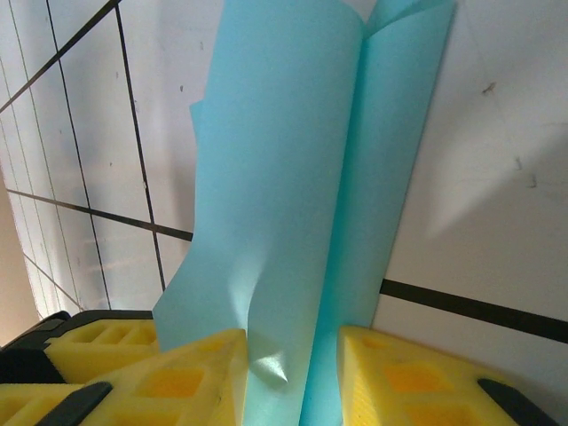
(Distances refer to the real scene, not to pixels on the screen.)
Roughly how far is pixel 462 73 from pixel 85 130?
21.4 centimetres

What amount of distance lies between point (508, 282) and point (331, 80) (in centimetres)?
5.2

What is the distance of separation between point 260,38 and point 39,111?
0.920ft

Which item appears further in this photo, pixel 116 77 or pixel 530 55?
pixel 116 77

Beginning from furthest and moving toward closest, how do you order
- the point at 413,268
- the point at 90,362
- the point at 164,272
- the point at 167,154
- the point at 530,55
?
the point at 164,272 → the point at 167,154 → the point at 90,362 → the point at 413,268 → the point at 530,55

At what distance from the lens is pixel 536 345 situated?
6.2cm

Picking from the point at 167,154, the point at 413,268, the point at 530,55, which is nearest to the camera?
the point at 530,55

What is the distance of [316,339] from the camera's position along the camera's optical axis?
0.312 ft

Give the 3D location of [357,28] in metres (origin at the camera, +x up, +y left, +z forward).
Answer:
(0.038, -0.015, 0.070)

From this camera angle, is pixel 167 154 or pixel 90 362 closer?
pixel 90 362

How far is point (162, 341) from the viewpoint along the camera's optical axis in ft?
0.372

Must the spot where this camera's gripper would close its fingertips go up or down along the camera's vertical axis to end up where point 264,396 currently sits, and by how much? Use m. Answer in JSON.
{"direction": "down", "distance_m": 0.018}

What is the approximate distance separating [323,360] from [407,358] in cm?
3.0

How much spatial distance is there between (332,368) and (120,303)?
187mm

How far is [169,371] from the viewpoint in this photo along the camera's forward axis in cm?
7.1

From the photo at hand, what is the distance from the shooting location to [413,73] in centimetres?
6.6

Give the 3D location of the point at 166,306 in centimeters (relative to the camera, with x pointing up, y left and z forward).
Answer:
(-2.9, 3.7, 11.2)

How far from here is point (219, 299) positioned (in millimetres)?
105

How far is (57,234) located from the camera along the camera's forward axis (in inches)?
13.21

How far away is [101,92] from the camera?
180 millimetres

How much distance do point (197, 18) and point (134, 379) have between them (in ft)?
0.341

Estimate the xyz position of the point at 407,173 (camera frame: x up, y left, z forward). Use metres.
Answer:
(0.009, -0.025, 0.072)

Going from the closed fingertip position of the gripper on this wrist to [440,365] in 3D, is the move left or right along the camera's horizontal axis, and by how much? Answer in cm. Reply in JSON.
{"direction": "right", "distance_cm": 2.9}

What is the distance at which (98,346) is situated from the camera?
0.383ft

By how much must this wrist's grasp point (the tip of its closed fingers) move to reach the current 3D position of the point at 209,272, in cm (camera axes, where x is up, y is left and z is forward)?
(1.8, 2.4, 1.2)

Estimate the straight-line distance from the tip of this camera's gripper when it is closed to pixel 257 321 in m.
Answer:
0.012
